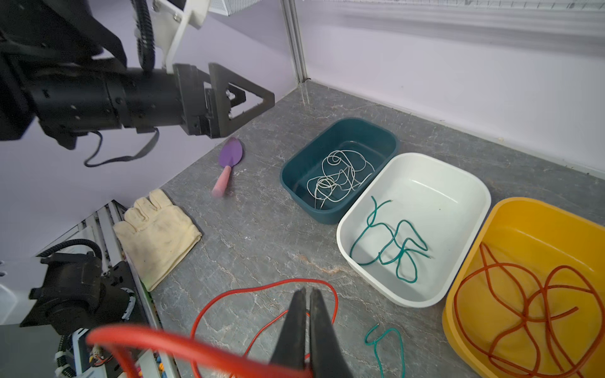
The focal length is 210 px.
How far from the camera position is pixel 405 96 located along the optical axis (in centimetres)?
59.9

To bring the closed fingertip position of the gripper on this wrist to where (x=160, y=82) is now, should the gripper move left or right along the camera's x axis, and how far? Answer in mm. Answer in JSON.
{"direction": "left", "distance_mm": 148}

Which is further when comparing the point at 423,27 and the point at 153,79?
the point at 423,27

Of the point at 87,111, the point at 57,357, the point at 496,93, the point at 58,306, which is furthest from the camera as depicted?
the point at 496,93

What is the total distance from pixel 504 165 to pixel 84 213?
100.6 cm

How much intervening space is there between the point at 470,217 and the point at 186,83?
0.446 meters

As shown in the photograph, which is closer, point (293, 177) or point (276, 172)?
point (293, 177)

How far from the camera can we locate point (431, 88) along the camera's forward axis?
21.07 inches

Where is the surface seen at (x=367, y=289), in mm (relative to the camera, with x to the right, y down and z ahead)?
(100, 164, 345)

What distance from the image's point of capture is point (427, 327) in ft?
0.988

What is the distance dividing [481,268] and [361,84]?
1.822 ft

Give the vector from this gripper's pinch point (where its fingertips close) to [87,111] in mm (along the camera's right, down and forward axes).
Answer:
(-197, -109, 97)

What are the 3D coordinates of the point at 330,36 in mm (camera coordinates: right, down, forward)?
(75, -423, 658)

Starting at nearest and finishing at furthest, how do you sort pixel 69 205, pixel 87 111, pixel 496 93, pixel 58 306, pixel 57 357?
pixel 87 111
pixel 58 306
pixel 57 357
pixel 496 93
pixel 69 205

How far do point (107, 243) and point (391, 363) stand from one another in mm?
635

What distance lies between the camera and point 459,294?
0.314m

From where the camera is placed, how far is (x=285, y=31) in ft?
2.385

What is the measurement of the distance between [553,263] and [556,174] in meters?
0.187

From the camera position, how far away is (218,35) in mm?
597

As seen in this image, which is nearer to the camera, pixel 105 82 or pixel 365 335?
pixel 105 82

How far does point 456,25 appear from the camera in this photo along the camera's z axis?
43.5 cm

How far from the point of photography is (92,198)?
1.829 feet

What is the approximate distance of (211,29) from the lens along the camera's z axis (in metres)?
0.576

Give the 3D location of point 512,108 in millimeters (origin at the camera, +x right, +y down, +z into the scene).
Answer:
(434, -144, 446)

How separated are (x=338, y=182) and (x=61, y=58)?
421mm

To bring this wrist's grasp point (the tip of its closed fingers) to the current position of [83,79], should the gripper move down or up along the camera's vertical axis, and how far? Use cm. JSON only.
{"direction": "up", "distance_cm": 13.5}

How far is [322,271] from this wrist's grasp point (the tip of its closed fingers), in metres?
0.298
